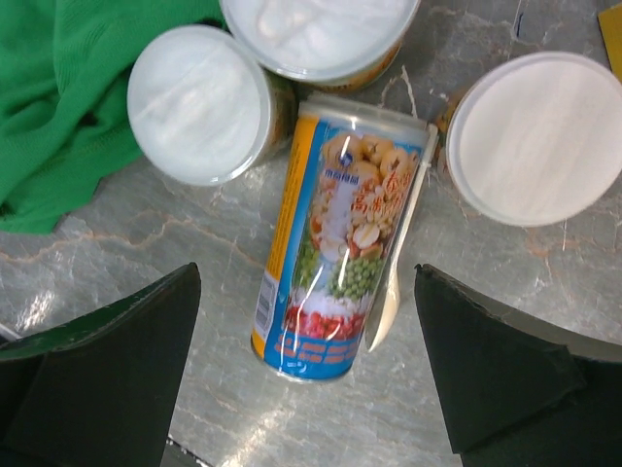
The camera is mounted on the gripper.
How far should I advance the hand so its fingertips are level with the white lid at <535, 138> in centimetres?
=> 3.8 centimetres
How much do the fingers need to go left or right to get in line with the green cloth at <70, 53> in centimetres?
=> left: 12.5 centimetres
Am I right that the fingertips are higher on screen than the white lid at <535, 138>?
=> nope
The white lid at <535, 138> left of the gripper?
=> nope
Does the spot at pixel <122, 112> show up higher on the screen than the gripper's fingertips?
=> yep
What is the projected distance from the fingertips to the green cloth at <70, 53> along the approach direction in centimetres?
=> 11.9 centimetres
